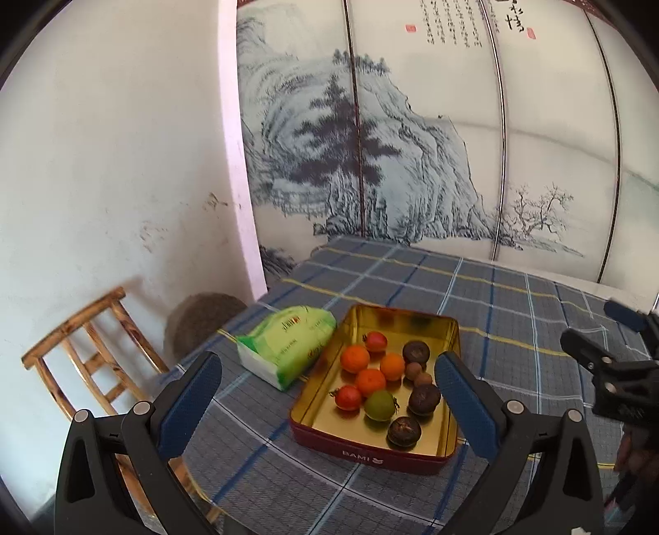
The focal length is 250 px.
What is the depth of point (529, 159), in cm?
55.7
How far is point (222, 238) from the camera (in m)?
1.042
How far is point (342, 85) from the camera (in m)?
0.674
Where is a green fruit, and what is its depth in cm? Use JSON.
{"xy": [379, 405], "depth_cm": 26.0}
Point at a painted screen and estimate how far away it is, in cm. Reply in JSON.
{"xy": [412, 164], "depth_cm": 73.9}
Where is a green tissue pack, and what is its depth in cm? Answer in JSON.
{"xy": [288, 346], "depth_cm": 32.7}
